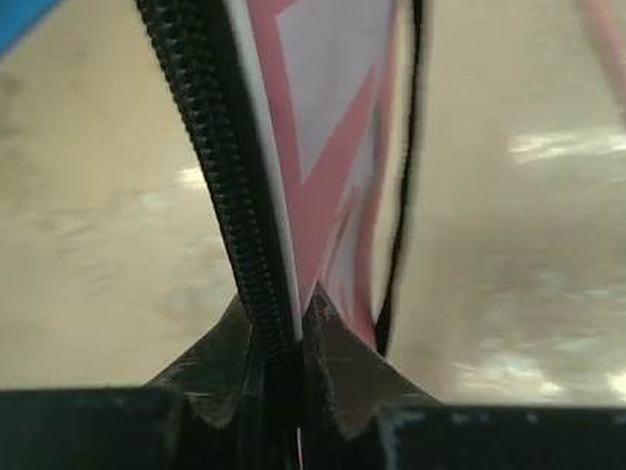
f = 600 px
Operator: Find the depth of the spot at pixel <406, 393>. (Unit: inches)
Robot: About 3.1in.
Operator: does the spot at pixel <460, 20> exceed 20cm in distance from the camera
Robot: Yes.
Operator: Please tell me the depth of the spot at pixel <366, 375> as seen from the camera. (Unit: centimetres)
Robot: About 8.5cm.
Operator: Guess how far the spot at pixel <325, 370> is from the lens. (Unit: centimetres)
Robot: About 8.7cm.
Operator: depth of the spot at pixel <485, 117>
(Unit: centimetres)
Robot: About 35.6cm.
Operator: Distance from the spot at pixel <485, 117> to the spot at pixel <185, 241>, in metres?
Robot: About 0.222m.
